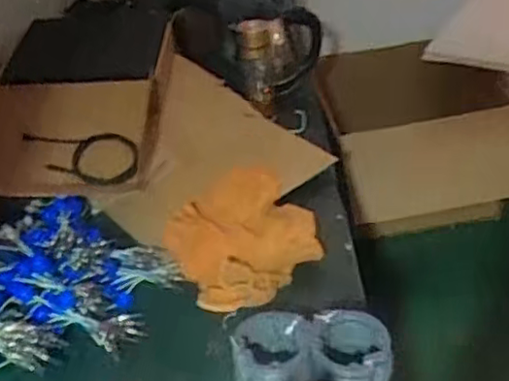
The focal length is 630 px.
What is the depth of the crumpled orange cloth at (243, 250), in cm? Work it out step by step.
Opposite edges: (197, 302), (314, 215)
Actual size ≈ 25.2 cm
Size in pixels = √((314 − 197)² + (302 − 215)²) = 146 px
Depth = focal length × actual size ÷ size in pixels = 630 × 25.2 ÷ 146 = 108.7 cm
